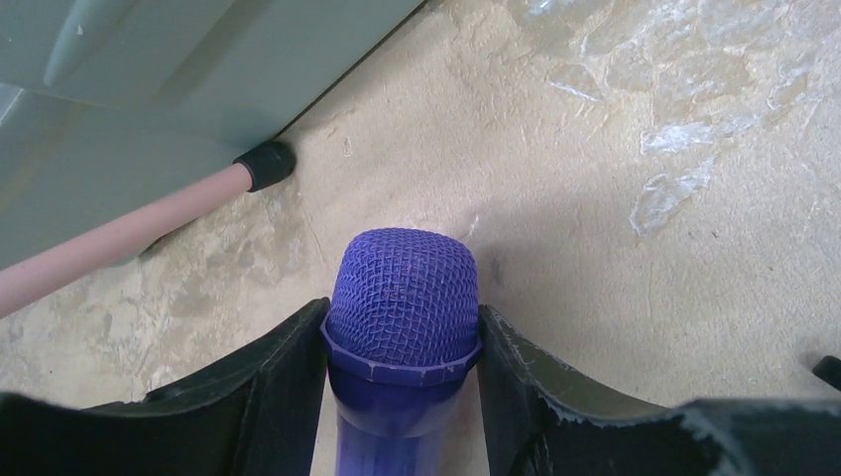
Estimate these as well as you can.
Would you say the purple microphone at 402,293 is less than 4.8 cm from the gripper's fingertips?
yes
